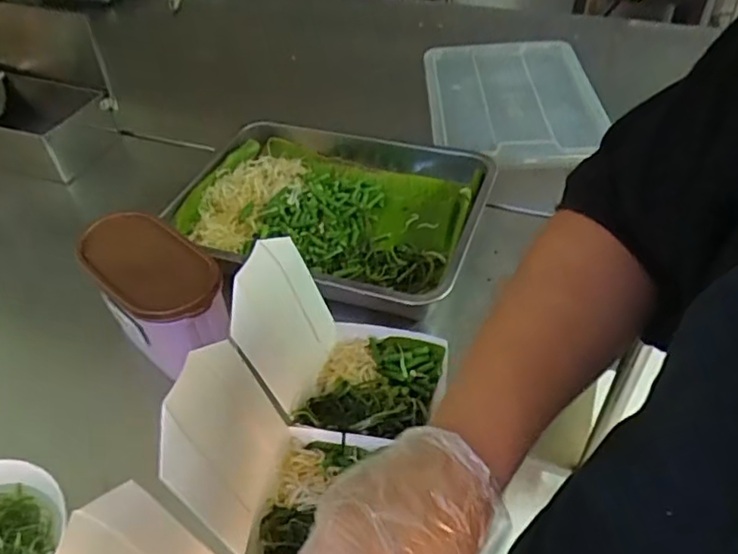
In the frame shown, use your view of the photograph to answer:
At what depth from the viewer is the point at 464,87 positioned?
1.05 metres

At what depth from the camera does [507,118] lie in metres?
0.98

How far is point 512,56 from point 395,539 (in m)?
1.03

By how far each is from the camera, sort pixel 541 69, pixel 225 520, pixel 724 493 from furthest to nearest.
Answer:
pixel 541 69
pixel 225 520
pixel 724 493

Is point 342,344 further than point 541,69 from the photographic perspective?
No

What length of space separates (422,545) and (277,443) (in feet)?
0.82

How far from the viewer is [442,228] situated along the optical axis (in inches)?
30.12

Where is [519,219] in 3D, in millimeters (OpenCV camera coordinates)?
(202, -78, 792)

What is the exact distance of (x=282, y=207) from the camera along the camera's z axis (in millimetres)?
780

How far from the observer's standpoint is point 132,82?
4.576ft

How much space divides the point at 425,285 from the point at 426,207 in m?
0.15

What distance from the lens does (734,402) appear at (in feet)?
0.70

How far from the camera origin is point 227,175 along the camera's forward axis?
2.666 feet

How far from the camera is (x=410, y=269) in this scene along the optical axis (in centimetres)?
70.2

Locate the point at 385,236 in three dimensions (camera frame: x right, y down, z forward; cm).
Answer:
(2.1, -5.3, 77.3)

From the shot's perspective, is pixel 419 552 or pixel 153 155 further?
pixel 153 155

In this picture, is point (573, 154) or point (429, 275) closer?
point (429, 275)

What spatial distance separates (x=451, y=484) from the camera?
0.977 ft

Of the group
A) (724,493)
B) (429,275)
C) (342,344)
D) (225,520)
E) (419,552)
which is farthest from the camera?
(429,275)

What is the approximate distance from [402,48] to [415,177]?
1.841 feet

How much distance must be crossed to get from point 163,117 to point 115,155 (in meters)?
0.59

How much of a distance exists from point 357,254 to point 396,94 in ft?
2.64

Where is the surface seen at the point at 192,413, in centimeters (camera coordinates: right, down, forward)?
(-12.2, 9.4, 40.9)
